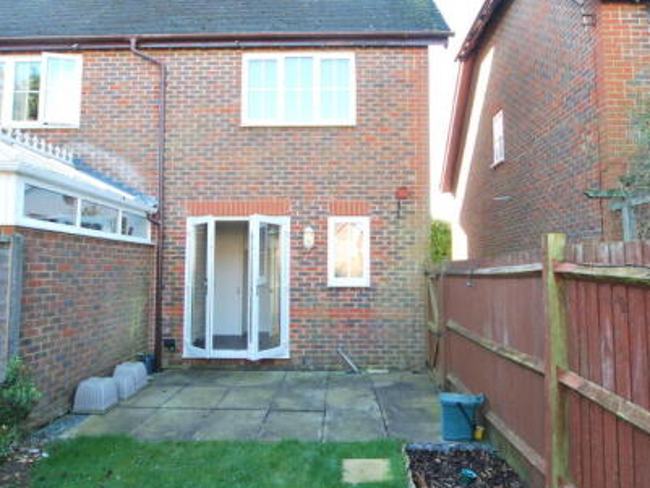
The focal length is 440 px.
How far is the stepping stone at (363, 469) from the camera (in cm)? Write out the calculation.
Endpoints: (341, 471), (391, 471)
Physical span: about 39.3 cm
Span in the image = 391 - 341 = 50 px
Distance from the camera = focal length * physical span / span in the image = 440 * 39.3 / 50 = 345.8 cm
